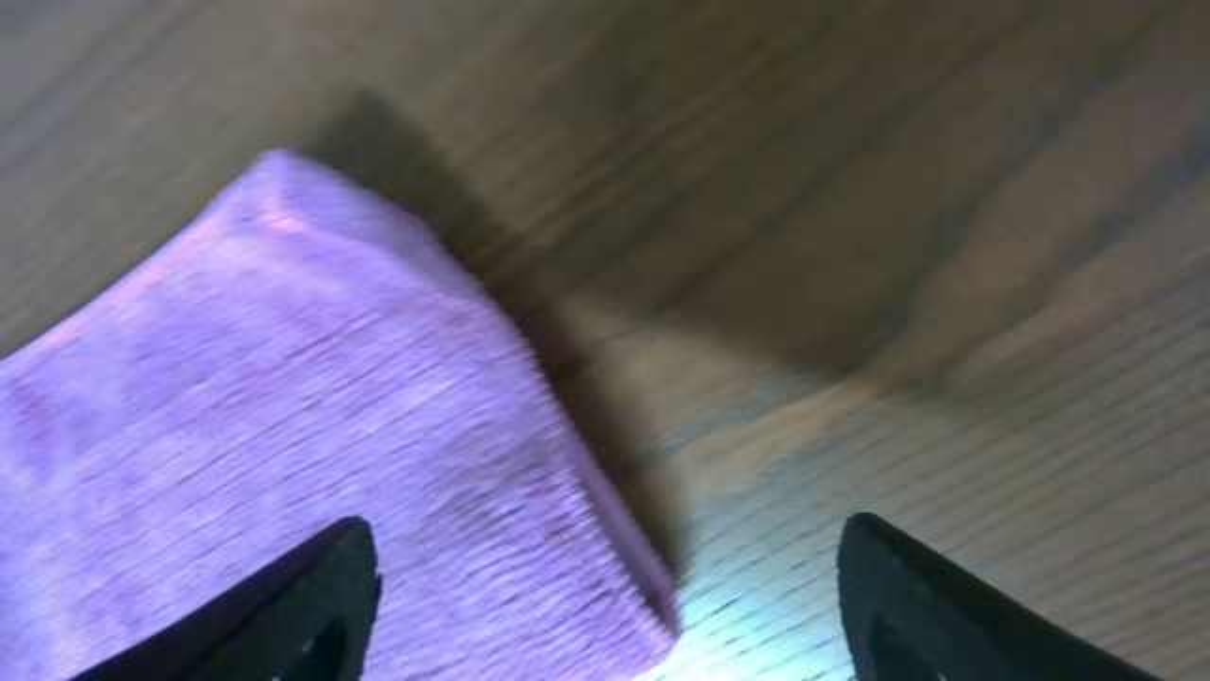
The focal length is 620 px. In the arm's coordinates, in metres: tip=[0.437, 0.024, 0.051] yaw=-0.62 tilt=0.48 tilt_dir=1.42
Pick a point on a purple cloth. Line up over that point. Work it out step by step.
Purple cloth: pixel (292, 384)
Going straight down, the gripper lands at: (654, 479)
Offset right in the picture: about -0.103 m
Offset up in the picture: about 0.021 m
Picture right, in the arm's axes = (cos(yaw), sin(yaw)) = (cos(-0.62), sin(-0.62)) = (0.814, -0.581)
Picture up, in the arm's axes = (-sin(yaw), cos(yaw)) = (0.581, 0.814)
Move = offset right * picture right + offset up * picture up = -0.103 * (0.814, -0.581) + 0.021 * (0.581, 0.814) = (-0.072, 0.077) m
Goal = tip + move = (0.437, 0.024) + (-0.072, 0.077) = (0.365, 0.101) m
Length of the move = sqrt((-0.072)^2 + 0.077^2) = 0.105 m
Lined up already (within 0.02 m)? 0.105 >= 0.02, so no
